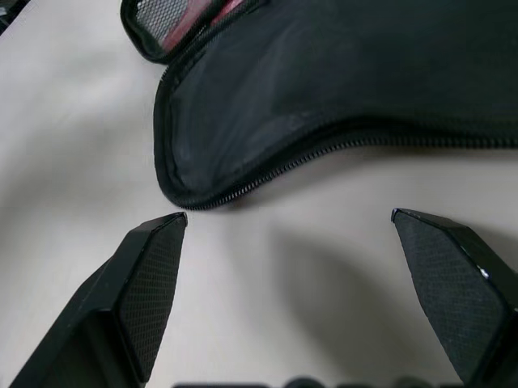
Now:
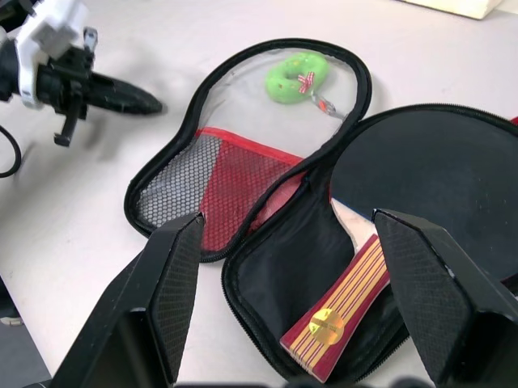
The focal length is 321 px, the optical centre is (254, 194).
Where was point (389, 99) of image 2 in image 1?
out of view
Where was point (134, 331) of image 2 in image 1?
on the gripper
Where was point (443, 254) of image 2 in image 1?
on the gripper
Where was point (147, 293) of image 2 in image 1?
on the gripper
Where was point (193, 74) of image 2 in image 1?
out of view
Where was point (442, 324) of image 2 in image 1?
on the gripper
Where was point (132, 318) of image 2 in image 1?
on the gripper
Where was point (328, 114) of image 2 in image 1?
out of view
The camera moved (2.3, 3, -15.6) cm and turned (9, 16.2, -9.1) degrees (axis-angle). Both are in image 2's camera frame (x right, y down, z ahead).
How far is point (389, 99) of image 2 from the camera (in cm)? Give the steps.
Match in image 1: out of view, so can't triangulate
Estimated depth ≈ 30.5 cm
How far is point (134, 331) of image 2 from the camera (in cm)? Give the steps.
Match in image 1: it moves with the camera, so can't triangulate
Estimated depth ≈ 6.1 cm
